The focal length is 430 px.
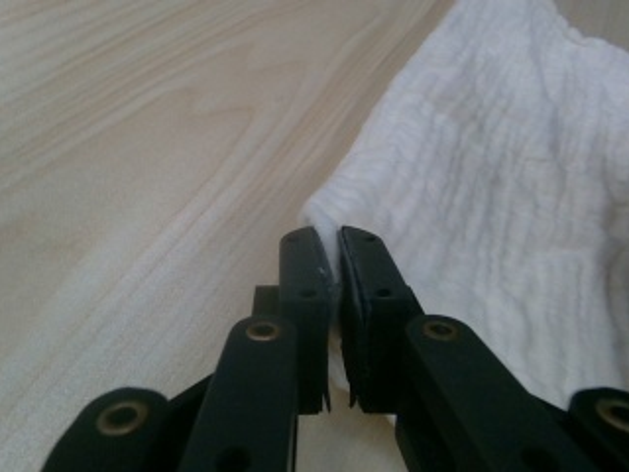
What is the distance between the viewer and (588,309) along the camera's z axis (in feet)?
0.496

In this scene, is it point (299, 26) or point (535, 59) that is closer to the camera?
point (299, 26)

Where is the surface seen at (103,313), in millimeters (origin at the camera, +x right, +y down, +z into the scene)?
(-56, 21, 110)

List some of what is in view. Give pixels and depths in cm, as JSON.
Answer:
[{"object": "ribbed towel", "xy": [508, 185], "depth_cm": 18.0}]

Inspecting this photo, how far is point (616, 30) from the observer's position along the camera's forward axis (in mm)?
329

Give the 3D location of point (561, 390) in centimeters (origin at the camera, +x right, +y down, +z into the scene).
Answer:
(6.9, 4.3, 12.4)

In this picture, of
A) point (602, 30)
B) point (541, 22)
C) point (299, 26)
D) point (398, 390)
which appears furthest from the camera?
point (602, 30)

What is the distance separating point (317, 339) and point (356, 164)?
0.084m

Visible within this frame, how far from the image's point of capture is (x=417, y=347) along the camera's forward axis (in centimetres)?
6.7

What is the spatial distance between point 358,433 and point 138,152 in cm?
10.9

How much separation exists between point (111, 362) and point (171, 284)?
0.086ft

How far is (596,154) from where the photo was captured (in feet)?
0.687

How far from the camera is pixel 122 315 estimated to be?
111mm

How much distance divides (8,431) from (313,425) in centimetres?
7.3

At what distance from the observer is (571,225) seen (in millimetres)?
179

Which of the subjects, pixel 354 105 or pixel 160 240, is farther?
pixel 354 105

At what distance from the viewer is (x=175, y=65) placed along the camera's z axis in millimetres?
160

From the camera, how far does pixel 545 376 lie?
124 millimetres
